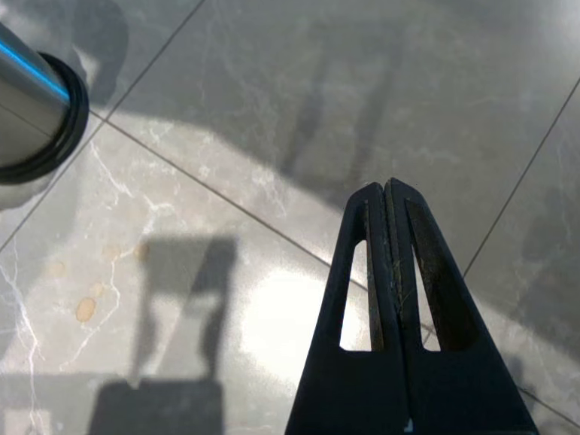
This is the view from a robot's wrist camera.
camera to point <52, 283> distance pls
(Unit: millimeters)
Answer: 744 mm.
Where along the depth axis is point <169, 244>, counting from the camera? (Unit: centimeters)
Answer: 72.9 cm.
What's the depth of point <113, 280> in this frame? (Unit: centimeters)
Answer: 73.0 cm.
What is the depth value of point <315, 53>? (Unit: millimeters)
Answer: 769 mm.
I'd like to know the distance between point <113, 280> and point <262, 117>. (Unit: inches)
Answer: 12.8 in.
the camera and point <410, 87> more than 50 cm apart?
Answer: Yes.
